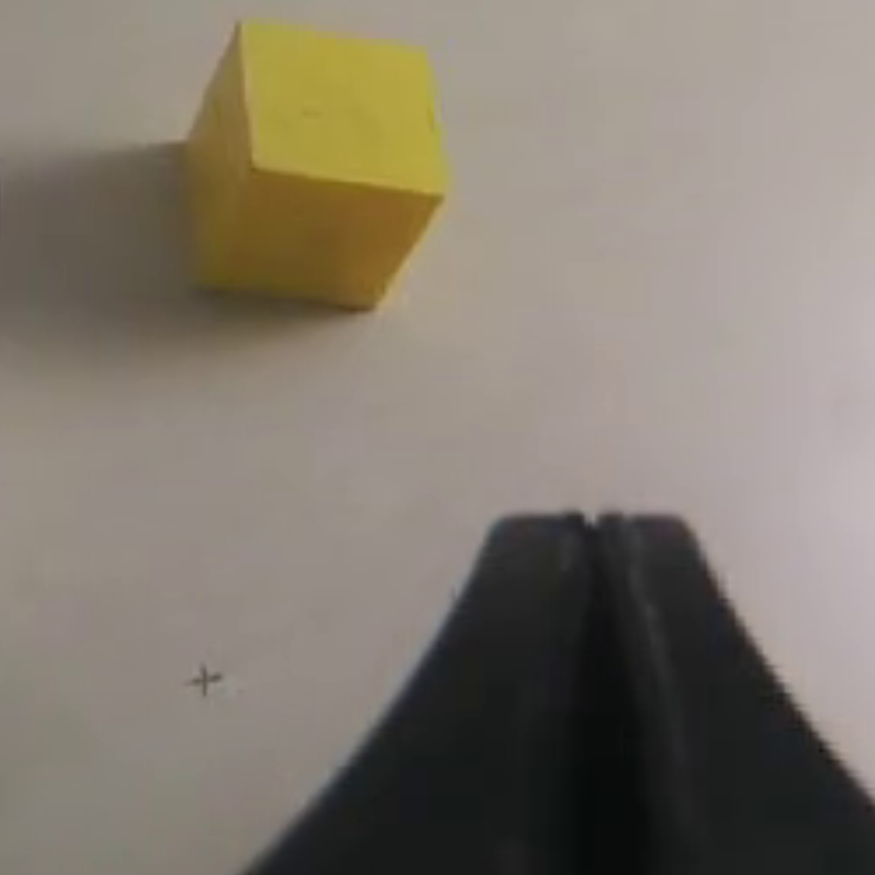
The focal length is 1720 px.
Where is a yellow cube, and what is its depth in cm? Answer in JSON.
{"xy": [320, 166], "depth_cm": 49.8}
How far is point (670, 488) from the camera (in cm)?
55.7
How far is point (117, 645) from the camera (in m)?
0.44
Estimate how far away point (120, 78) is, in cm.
56.8
